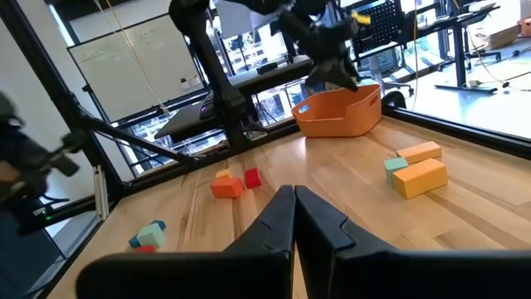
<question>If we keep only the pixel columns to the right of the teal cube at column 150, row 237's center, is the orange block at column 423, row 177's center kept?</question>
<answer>Yes.</answer>
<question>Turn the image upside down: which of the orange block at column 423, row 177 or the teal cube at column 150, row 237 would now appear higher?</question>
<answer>The teal cube.</answer>
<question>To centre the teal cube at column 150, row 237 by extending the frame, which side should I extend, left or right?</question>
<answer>Left.</answer>
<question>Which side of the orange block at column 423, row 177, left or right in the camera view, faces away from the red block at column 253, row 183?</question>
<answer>Right.</answer>
